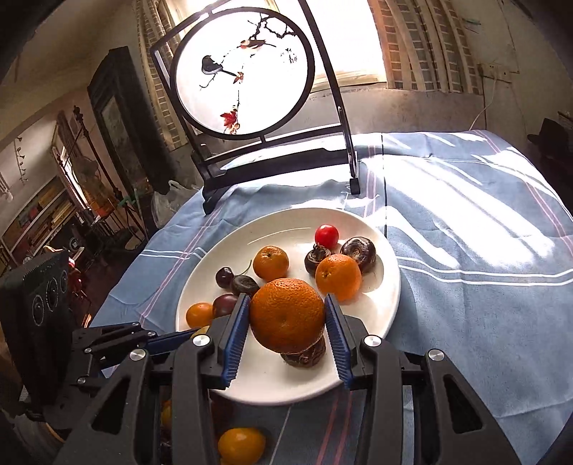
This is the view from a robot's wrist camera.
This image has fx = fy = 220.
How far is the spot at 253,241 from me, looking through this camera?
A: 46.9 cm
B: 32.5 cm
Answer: B: 32.5 cm
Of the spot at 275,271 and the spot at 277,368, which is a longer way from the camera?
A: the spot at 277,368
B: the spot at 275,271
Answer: B: the spot at 275,271
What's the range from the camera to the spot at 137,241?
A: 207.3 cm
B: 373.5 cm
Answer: A: 207.3 cm
